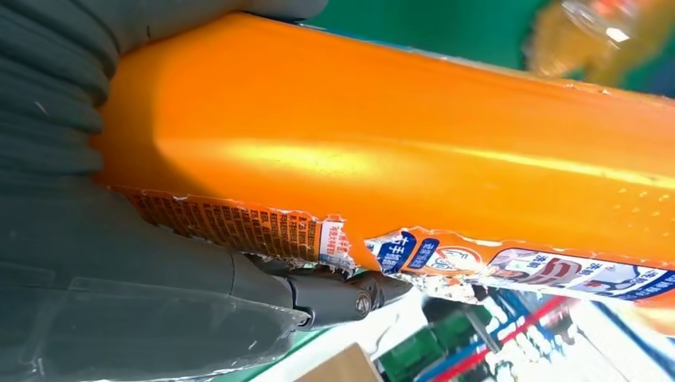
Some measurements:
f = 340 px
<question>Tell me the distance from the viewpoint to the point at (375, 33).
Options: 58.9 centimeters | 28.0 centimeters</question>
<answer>28.0 centimeters</answer>
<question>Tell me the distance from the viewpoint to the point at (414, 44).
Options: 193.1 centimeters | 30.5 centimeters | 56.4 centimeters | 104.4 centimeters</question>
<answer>30.5 centimeters</answer>
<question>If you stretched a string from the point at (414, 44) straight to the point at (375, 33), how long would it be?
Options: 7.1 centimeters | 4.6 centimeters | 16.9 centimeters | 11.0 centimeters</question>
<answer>4.6 centimeters</answer>
